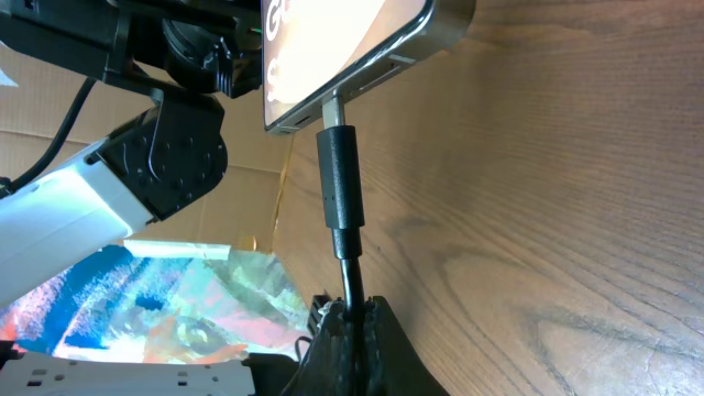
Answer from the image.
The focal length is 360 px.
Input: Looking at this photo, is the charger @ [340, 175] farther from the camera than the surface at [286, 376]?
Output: No
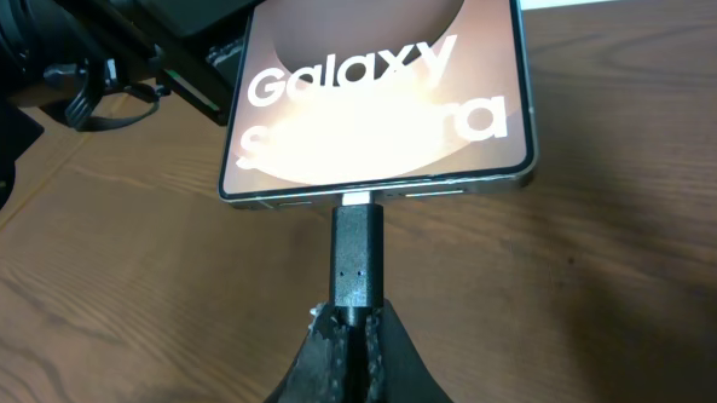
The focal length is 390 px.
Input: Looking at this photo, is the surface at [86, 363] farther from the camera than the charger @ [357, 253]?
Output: Yes
